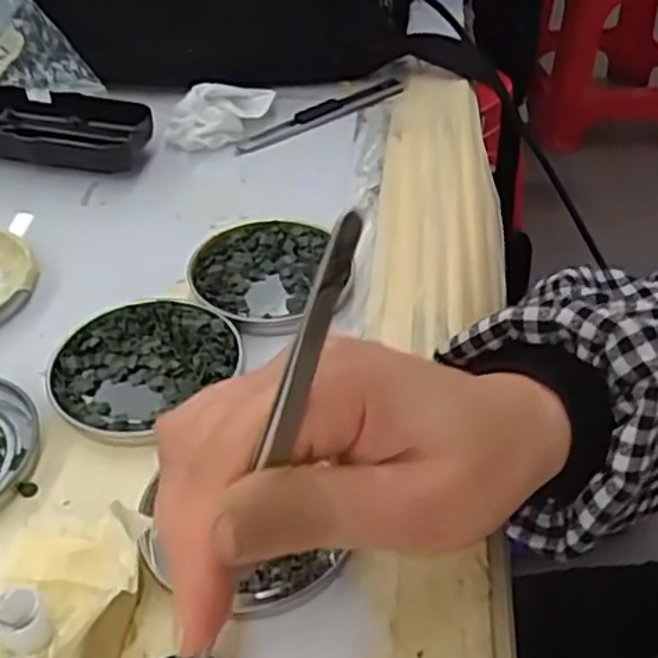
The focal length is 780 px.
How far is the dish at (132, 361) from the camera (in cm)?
34.0
